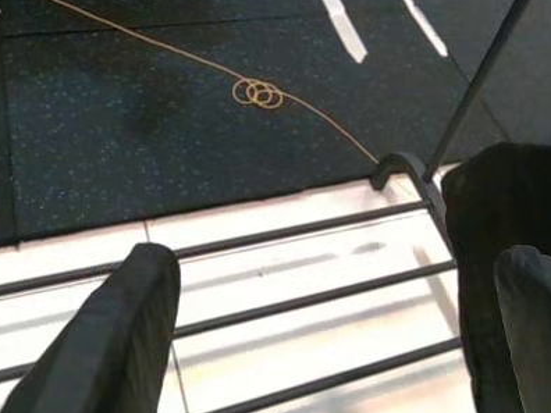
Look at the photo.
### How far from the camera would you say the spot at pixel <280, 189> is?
95.7 centimetres

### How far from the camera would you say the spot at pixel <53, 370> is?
7.0 centimetres

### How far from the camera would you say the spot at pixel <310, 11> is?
122.9 centimetres

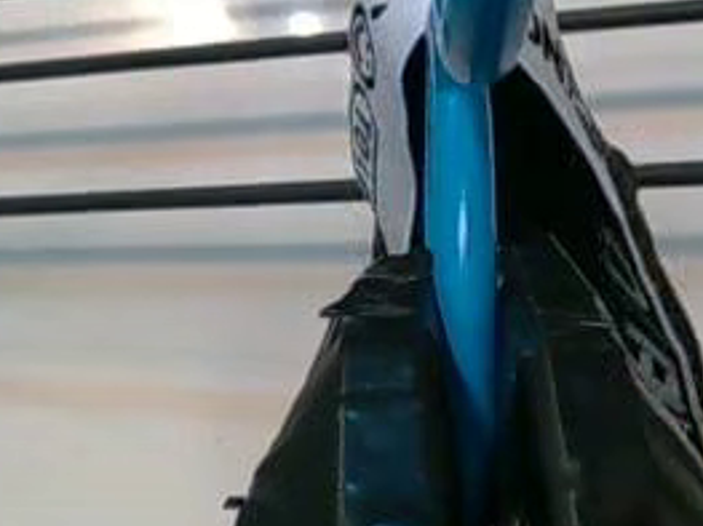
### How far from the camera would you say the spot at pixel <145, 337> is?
83.7 centimetres

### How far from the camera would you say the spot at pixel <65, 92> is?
94.7 centimetres

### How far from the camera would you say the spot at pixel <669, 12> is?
64.7 centimetres

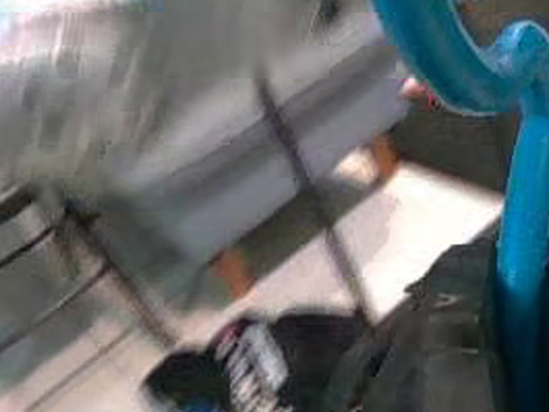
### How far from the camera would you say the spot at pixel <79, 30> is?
24.4 centimetres

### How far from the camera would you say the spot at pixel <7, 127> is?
24.9 centimetres

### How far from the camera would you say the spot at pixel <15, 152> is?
25.4 centimetres

